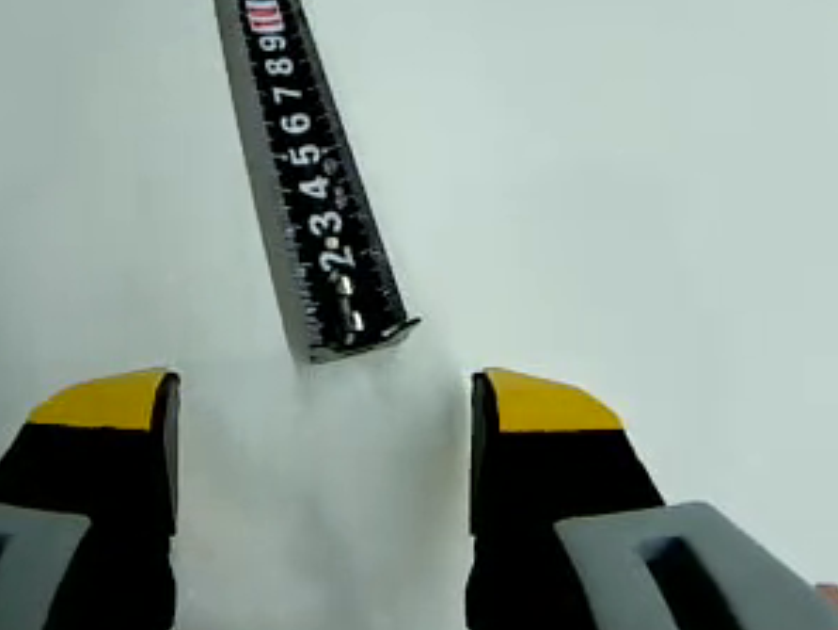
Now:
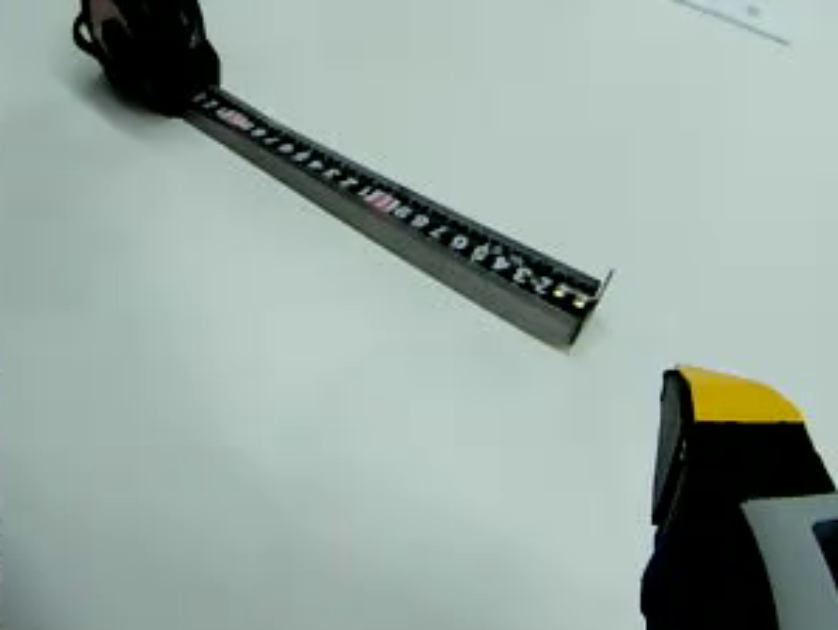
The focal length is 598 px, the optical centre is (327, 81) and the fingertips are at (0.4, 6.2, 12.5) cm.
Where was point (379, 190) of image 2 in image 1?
[276, 1]
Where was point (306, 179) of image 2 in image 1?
out of view
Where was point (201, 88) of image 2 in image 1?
out of view
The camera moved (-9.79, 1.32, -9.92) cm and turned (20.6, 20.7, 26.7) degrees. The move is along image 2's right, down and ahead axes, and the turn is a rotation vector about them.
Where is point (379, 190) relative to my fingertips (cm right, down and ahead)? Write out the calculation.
Same point in image 1: (276, 1)
Lens distortion: small
Without the rotation = (276, 1) rotated by (-20.6, -20.7, -26.7) degrees = (60, 309)
Disparity in x = 60 - 379 = -319 px
Pixels from centre = 60 - 327 = -267 px
Depth = (focal length * move right - pixels from centre * move ahead) / disparity = (598 * (-9.79) - (-267) * (-9.92)) / (-319) = (-5854.42 - 2648.64) / (-319) = -8503.06 / (-319) = 26.7 cm
Right of the camera = (x - centre x) * depth / focal length = (379 - 327) * 26.7 / 598 = 2.3 cm
Down from the camera = (y - centre y) * depth / focal length = (190 - 81) * 26.7 / 598 = 4.9 cm
Offset = (right, down, depth) - fingertips = (2.3, 4.9, 26.7) - (0.4, 6.2, 12.5) = (1.9, -1.3, 14.2) cm
Between the fingers? no
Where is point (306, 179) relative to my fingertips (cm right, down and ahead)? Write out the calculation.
Same point in image 1: out of view, so can't triangulate
Estimated depth ≈ 27.6 cm
Right of the camera = (x - centre x) * depth / focal length = (306 - 327) * 27.6 / 598 = -1.0 cm
Down from the camera = (y - centre y) * depth / focal length = (179 - 81) * 27.6 / 598 = 4.5 cm
Offset = (right, down, depth) - fingertips = (-1.0, 4.5, 27.6) - (0.4, 6.2, 12.5) = (-1.4, -1.7, 15.1) cm
Between the fingers? no
